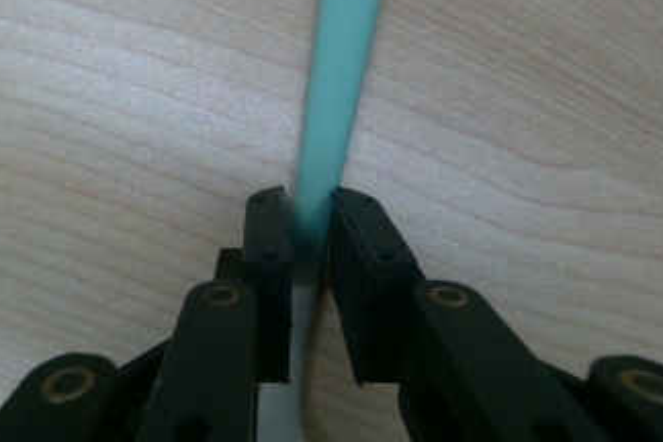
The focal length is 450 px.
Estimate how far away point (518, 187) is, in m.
0.113
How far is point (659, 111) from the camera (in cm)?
11.3
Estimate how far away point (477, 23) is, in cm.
11.3
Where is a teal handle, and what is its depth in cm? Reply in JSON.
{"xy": [332, 52], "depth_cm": 10.6}
